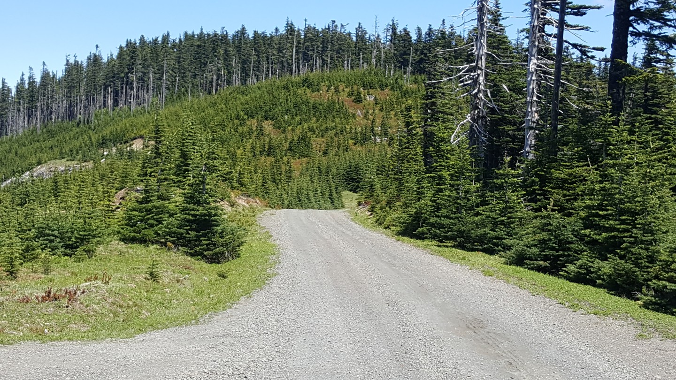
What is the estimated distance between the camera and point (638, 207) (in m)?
13.0

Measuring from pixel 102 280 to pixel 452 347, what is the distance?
9.76 meters

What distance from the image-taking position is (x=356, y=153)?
72.6 m

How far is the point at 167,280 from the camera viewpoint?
13977 millimetres

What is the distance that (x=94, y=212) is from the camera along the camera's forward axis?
19.5m

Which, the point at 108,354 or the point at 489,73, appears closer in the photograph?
the point at 108,354

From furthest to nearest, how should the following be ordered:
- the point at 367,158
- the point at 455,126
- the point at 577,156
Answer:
the point at 367,158 → the point at 455,126 → the point at 577,156

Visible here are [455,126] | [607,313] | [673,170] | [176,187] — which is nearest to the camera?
[607,313]

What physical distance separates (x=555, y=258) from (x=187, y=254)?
14461 millimetres

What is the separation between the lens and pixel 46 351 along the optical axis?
7781 mm

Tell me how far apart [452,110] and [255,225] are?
18.8 m

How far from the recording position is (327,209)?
55156 mm

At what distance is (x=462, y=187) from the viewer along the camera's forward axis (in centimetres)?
2123

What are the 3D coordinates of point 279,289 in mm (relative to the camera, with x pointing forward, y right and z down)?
(13148, -1684, 2874)

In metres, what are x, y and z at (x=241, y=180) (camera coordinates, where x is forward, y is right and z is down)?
(46.53, -9.79, -0.98)

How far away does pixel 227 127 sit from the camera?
7950 cm

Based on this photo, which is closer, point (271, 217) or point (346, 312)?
point (346, 312)

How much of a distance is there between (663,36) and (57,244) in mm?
26828

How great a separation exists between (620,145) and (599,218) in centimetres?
256

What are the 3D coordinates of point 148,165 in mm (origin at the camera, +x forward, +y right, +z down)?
(28250, -11755, -1526)

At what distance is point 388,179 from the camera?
39750 mm

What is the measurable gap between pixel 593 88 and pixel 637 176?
98.6 ft

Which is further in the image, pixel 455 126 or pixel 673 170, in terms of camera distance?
pixel 455 126
